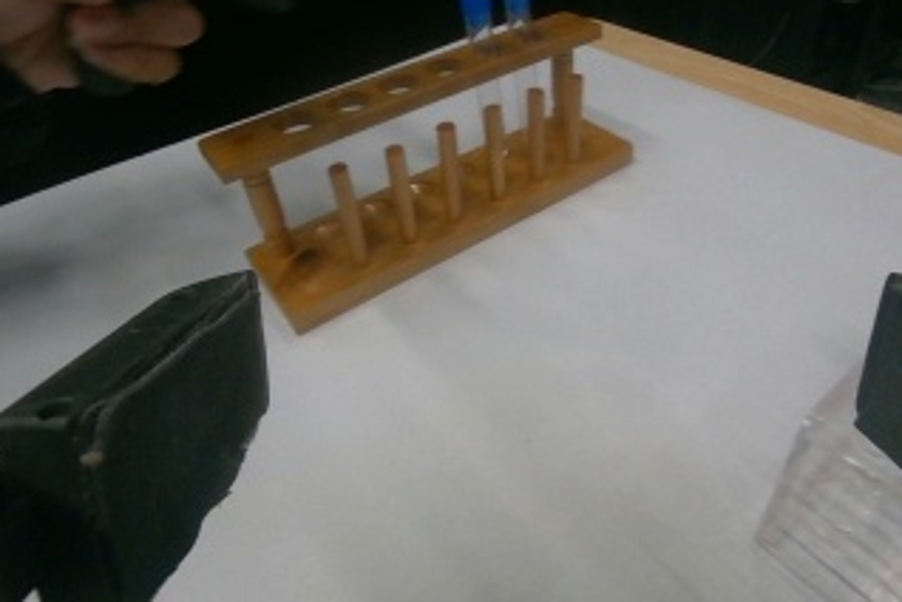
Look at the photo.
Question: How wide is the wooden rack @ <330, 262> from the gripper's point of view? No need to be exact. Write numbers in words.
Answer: one hundred six millimetres

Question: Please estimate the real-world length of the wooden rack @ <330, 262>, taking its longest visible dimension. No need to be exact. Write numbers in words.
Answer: one hundred ninety-nine millimetres

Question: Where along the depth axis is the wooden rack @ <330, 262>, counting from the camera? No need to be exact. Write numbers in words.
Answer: three hundred thirty-one millimetres

